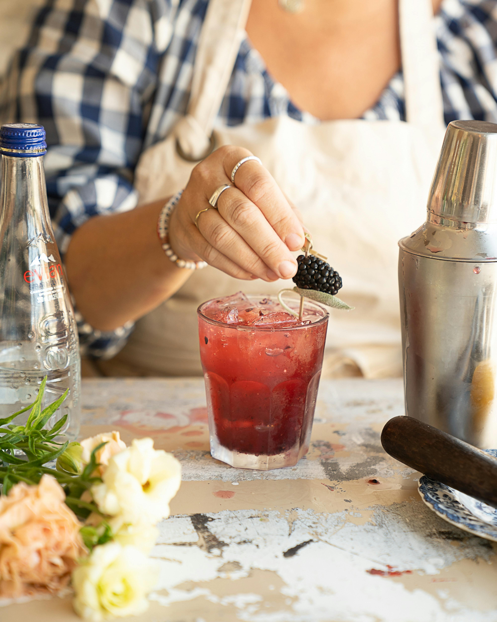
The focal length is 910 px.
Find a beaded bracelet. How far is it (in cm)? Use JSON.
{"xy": [166, 236], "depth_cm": 68.6}
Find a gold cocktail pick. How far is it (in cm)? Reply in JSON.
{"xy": [305, 254], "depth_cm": 57.5}
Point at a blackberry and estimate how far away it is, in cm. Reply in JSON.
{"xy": [317, 275], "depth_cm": 55.4}
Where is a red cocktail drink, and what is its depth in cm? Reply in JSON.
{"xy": [260, 378], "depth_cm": 55.0}
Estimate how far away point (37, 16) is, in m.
0.875
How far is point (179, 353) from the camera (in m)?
0.899
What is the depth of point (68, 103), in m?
0.832
